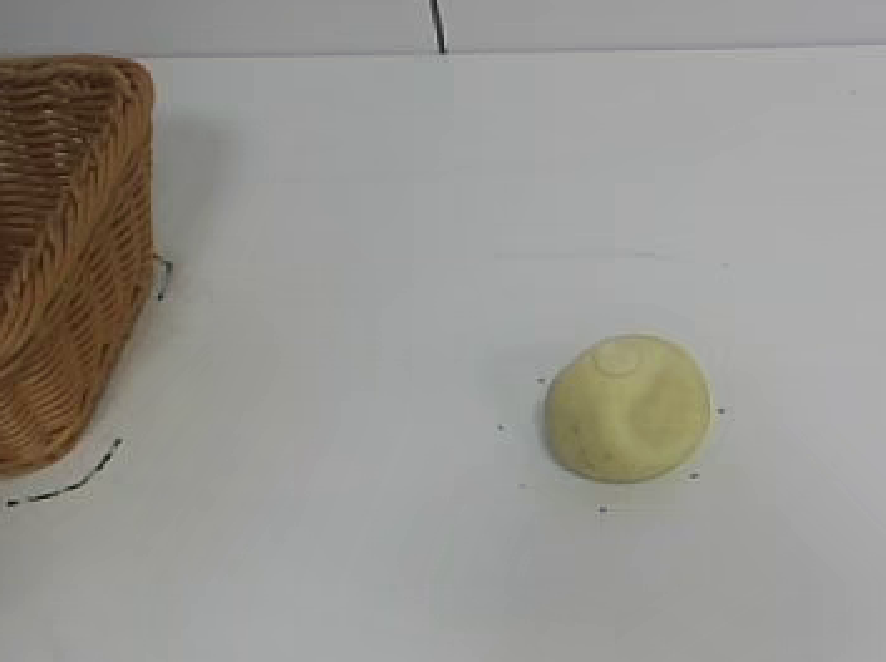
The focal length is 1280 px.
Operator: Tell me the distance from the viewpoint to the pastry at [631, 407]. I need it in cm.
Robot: Roughly 48 cm
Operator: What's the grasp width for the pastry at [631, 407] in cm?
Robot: Roughly 7 cm
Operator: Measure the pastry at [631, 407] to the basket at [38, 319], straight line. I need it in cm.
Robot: Roughly 21 cm
